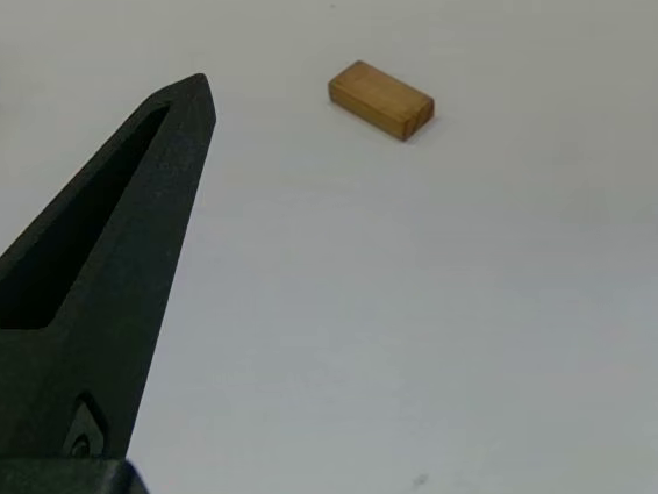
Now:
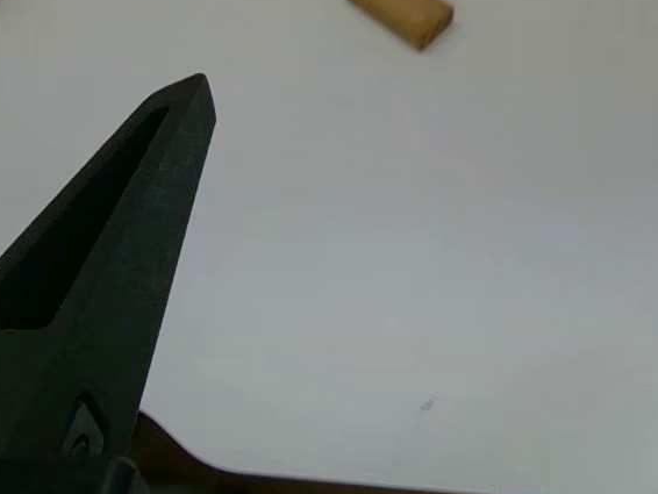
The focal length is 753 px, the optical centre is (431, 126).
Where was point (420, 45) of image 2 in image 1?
[402, 137]
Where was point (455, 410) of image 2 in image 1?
[451, 486]
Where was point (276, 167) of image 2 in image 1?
[256, 248]
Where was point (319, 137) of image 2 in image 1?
[301, 219]
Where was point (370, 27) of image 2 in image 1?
[353, 123]
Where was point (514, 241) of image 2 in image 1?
[507, 308]
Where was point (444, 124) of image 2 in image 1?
[429, 204]
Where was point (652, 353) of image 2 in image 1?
out of view
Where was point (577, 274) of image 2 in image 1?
[576, 339]
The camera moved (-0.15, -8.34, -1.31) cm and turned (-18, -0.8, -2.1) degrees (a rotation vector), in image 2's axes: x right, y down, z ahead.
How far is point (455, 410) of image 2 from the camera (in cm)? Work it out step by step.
Same point in image 1: (451, 486)
Lens distortion: small
With the camera's turn undone = (451, 486) rotated by (18, 0.8, 2.1) degrees = (451, 227)
Parallax in y = 227 - 410 = -183 px
Pixels from centre = 227 - 126 = 101 px
Depth = (focal length * move down - pixels from centre * move ahead) / parallax = (753 * (-8.34) - 101 * (-1.31)) / (-183) = (-6280.02 - (-132.31)) / (-183) = -6147.71 / (-183) = 33.6 cm
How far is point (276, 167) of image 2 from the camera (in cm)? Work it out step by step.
Same point in image 1: (256, 248)
Lens distortion: small
With the camera's turn undone = (256, 248) rotated by (18, 0.8, 2.1) degrees = (267, 3)
Parallax in y = 3 - 167 = -164 px
Pixels from centre = 3 - 126 = -123 px
Depth = (focal length * move down - pixels from centre * move ahead) / parallax = (753 * (-8.34) - (-123) * (-1.31)) / (-164) = (-6280.02 - 161.13) / (-164) = -6441.15 / (-164) = 39.3 cm
